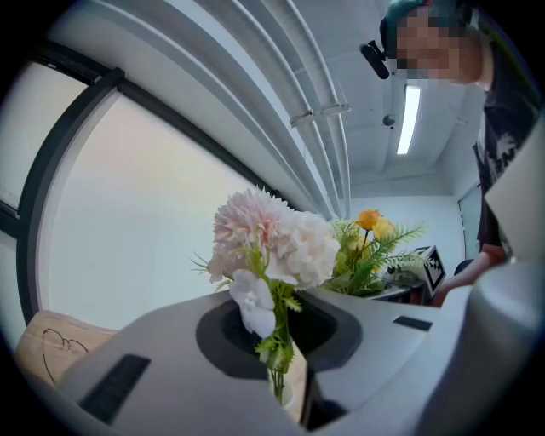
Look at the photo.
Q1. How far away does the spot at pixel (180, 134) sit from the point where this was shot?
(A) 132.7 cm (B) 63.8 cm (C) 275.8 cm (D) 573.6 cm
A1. (B)

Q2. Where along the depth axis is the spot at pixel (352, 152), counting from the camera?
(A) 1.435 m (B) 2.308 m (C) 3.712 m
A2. (B)

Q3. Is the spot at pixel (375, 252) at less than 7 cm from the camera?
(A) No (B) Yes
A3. (A)

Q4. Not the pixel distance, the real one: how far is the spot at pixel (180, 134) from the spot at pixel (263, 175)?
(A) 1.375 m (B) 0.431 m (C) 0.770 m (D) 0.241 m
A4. (C)

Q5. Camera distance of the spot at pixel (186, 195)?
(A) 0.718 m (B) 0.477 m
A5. (A)

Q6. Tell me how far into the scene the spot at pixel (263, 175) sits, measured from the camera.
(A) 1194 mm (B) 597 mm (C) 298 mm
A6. (A)

